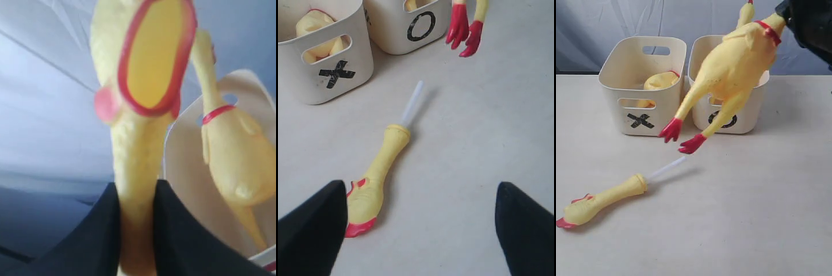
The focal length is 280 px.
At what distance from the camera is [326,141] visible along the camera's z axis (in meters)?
0.468

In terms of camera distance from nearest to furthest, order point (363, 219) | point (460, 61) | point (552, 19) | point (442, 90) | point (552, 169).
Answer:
point (363, 219) < point (552, 169) < point (442, 90) < point (460, 61) < point (552, 19)

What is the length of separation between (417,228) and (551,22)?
51.7 cm

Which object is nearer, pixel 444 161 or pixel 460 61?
pixel 444 161

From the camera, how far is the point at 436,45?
1.930 ft

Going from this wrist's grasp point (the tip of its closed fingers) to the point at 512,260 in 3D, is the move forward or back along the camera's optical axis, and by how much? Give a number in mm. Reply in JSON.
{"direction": "back", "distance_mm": 18}

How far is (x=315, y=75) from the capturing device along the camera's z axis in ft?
1.489

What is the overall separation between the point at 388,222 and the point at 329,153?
150mm

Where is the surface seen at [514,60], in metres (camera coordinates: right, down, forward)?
(0.191, -0.150, 0.543)

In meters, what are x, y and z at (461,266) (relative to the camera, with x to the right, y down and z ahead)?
(0.055, 0.153, 0.349)

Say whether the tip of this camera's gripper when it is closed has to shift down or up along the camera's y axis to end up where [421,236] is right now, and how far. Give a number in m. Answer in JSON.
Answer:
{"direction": "down", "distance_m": 0.100}

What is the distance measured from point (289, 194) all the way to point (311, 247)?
0.370 m

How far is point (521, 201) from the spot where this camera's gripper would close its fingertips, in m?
0.040

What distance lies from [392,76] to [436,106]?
0.387 ft

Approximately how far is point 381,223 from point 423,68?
1.009 feet

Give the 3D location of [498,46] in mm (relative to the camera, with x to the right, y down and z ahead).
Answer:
(168, -187, 571)

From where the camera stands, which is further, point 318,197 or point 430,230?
point 430,230

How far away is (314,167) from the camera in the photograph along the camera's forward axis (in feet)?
1.449

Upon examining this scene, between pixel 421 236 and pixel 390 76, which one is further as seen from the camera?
pixel 390 76

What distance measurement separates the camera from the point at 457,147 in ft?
1.451

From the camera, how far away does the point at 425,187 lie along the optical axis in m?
0.408

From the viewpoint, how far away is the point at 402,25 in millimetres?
506

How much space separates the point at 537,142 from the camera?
43.6cm

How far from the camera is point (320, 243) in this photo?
94 millimetres

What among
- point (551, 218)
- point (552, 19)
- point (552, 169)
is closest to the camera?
point (551, 218)

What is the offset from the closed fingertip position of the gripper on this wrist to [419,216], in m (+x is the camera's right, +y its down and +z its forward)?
(0.002, 0.079, 0.265)

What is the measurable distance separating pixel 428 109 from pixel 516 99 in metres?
0.154
